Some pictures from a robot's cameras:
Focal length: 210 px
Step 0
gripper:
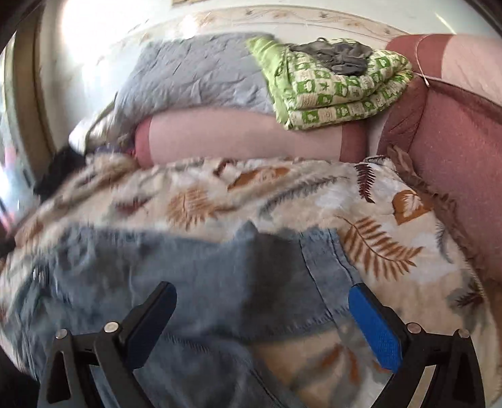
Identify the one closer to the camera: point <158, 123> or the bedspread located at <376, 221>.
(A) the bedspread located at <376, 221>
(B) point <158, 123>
A
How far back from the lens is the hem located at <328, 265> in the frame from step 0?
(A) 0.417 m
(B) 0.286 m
B
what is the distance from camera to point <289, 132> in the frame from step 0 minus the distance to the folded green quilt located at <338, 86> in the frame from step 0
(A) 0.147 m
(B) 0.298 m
A
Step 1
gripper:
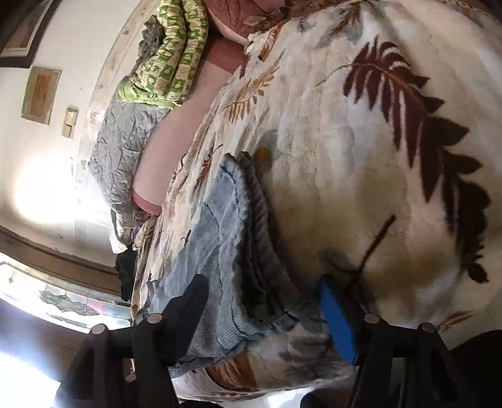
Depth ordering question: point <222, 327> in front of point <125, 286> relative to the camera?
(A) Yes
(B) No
A
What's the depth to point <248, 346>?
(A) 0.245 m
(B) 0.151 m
B
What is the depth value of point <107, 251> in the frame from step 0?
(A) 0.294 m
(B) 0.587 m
A
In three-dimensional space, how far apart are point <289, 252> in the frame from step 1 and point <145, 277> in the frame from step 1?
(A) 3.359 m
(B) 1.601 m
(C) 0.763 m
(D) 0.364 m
C
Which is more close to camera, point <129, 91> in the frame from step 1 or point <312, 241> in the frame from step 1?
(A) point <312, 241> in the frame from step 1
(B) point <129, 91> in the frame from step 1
A
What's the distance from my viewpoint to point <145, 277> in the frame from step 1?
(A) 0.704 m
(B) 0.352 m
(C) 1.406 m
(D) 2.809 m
A
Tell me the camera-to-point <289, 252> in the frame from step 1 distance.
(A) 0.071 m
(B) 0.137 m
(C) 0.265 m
B
